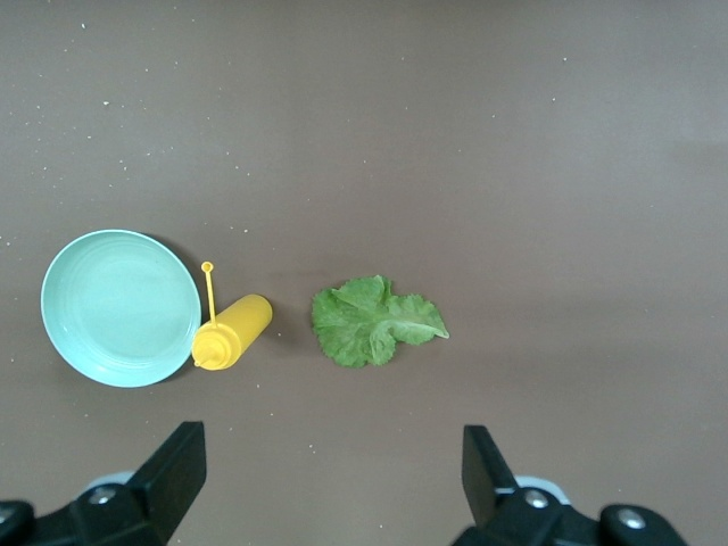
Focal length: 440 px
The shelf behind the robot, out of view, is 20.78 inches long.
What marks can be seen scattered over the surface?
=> Small white specks are scattered over it.
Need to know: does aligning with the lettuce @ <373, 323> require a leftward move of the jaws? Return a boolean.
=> False
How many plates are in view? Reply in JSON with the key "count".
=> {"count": 1}
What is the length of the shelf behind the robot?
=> 20.78 inches
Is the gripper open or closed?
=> The gripper is open, with its two fingers wide apart.
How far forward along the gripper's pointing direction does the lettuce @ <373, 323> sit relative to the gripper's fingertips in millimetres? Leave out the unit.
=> 381
